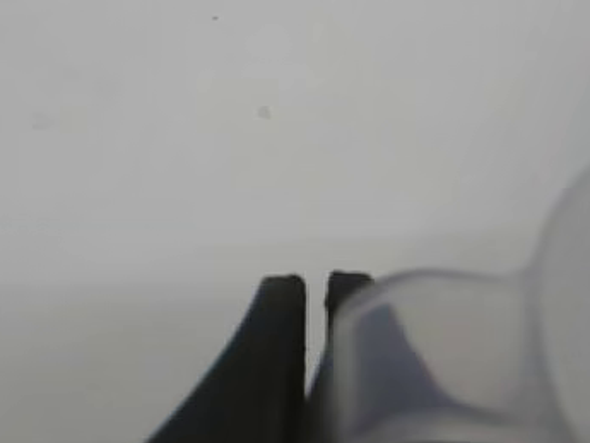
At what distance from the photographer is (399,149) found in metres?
0.226

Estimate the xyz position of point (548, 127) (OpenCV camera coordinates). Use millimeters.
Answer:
(67, -25, 231)

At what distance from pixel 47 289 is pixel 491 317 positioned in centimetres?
9.7

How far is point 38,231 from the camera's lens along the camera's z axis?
8.23 inches

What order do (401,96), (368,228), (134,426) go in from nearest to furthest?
(134,426) < (368,228) < (401,96)

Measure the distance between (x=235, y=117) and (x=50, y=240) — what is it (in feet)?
0.192

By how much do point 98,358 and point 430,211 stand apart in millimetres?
82

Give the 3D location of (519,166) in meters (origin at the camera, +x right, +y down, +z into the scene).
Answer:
(0.056, -0.014, 0.221)

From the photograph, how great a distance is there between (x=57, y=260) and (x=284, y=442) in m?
0.132

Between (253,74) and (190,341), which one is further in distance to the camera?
(253,74)

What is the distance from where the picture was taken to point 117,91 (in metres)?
0.243

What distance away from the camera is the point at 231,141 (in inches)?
9.01

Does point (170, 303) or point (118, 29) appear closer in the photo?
point (170, 303)

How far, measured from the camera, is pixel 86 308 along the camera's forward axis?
194 millimetres

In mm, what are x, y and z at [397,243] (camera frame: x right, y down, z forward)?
(24, 5, 205)

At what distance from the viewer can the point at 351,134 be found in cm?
22.9

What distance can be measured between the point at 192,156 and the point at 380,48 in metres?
0.068

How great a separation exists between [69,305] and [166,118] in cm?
6.2

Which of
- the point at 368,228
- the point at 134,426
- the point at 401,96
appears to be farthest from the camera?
the point at 401,96

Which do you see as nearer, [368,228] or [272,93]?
[368,228]

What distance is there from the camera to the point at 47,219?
211 millimetres

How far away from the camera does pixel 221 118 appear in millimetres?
235

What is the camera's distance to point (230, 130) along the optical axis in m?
0.231
